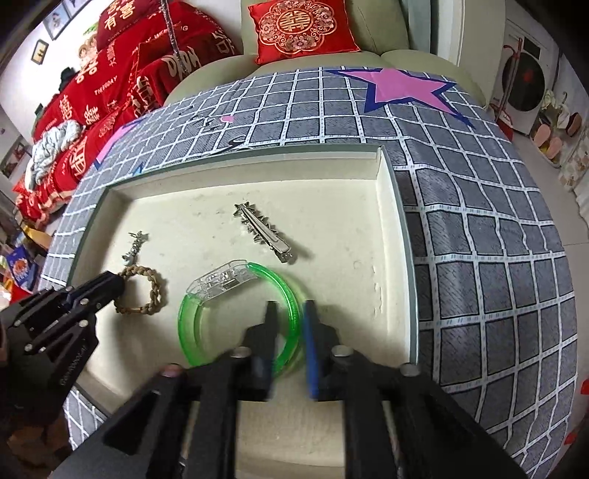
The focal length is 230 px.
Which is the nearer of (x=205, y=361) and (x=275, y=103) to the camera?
(x=205, y=361)

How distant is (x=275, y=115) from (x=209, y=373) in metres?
0.264

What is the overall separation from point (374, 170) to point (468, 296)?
11.4 centimetres

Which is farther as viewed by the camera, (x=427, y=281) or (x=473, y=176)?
(x=473, y=176)

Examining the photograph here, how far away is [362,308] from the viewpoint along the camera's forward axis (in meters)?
0.126

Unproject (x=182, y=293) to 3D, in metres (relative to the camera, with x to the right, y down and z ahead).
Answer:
(-0.077, 0.031, 0.151)

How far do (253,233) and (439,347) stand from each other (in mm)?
148

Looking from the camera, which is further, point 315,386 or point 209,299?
point 209,299

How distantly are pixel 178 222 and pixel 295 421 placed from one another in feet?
0.581

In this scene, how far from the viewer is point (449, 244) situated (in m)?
0.130

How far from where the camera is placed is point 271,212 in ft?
0.548

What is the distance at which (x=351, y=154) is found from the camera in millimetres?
146

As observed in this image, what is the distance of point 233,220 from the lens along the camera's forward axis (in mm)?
170

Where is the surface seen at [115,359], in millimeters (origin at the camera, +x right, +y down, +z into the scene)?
(-149, 93, 136)

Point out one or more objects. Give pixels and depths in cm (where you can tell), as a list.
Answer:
- silver dangle earring (134, 247): 17.9 cm
- silver hair clip (263, 232): 15.5 cm
- clear clasp (221, 279)
- shallow cream tray (385, 192): 13.8 cm
- tan braided rope bracelet (157, 291)

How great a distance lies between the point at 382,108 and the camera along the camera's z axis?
21.2cm

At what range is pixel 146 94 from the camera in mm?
599

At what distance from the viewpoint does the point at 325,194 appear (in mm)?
166
